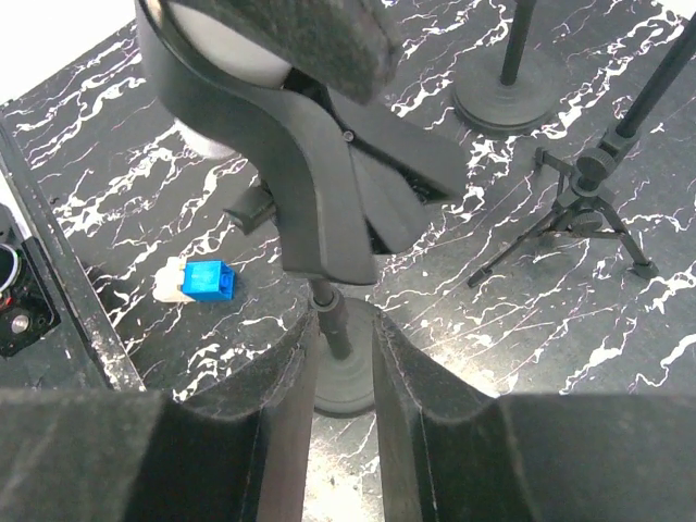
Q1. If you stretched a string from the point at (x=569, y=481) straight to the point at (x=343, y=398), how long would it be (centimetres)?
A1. About 37.0 cm

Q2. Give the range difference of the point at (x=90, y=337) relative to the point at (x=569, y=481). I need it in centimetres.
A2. About 43.0 cm

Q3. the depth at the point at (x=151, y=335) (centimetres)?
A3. About 44.3 cm

